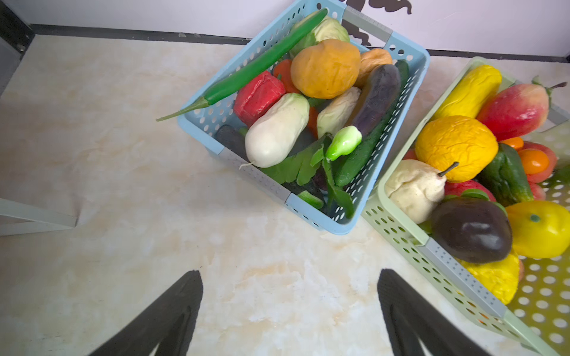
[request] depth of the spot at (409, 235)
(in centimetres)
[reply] 21.3 centimetres
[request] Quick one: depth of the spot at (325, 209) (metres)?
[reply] 0.228 metres
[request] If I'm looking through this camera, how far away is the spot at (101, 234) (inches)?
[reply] 9.2 inches
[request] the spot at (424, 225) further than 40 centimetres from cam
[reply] no
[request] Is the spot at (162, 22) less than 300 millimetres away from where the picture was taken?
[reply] no
